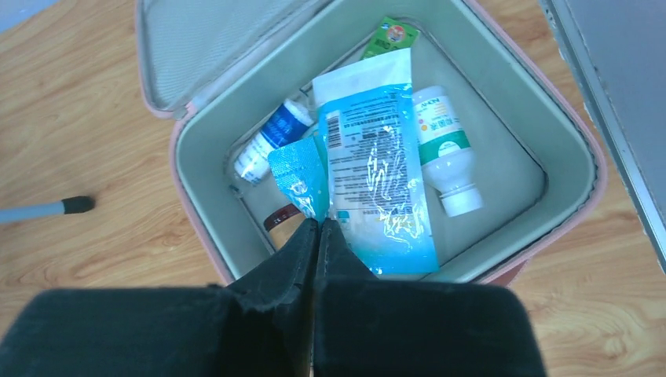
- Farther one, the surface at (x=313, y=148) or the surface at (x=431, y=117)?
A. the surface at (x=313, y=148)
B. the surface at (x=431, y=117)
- B
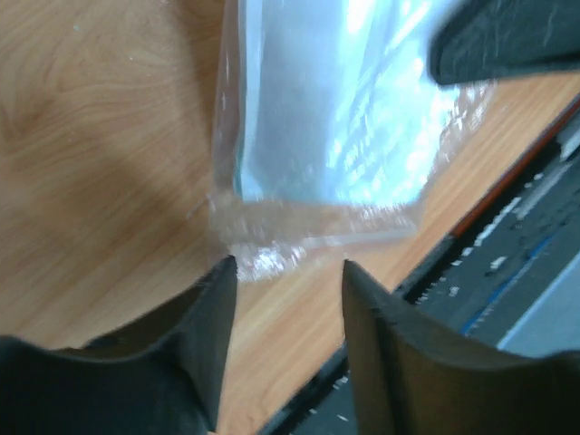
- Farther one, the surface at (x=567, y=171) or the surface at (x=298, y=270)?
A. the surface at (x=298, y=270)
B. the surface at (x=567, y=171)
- B
